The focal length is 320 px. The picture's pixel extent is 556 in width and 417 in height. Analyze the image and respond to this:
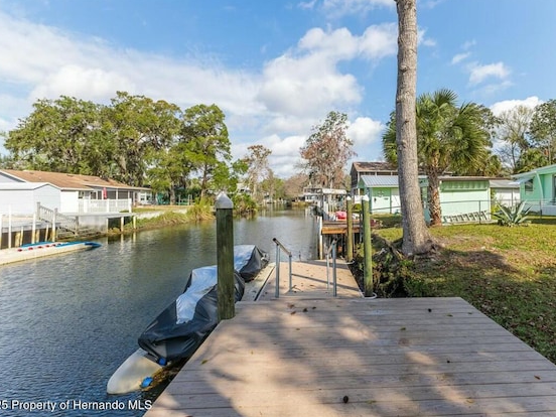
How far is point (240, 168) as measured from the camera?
4743 centimetres

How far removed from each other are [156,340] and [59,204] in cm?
2518

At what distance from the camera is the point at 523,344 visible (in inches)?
115

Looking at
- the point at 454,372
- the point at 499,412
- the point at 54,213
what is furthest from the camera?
the point at 54,213

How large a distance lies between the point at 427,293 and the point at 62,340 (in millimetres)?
7826

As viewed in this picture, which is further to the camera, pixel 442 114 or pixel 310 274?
pixel 442 114

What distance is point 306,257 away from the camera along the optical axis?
53.6 feet

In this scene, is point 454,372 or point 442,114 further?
point 442,114

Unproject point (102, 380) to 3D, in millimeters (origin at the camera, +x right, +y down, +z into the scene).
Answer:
(-3057, 2999, 5760)

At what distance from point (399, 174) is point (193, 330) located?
5.96m

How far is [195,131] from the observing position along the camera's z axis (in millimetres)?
43365

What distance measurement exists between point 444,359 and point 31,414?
19.5 ft

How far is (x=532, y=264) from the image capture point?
22.8ft

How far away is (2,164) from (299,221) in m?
44.3

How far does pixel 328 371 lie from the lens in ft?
8.49

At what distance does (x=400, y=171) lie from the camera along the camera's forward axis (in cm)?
803

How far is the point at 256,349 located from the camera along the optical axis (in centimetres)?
306

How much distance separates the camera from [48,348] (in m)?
7.02

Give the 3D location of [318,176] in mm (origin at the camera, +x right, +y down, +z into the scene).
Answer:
(5618, -4314, 43673)

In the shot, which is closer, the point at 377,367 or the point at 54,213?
the point at 377,367

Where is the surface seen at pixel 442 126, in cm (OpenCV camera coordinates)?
(628, -312, 1198)

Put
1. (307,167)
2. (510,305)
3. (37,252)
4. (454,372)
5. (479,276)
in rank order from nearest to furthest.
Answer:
(454,372)
(510,305)
(479,276)
(37,252)
(307,167)

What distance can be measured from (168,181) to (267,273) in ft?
103
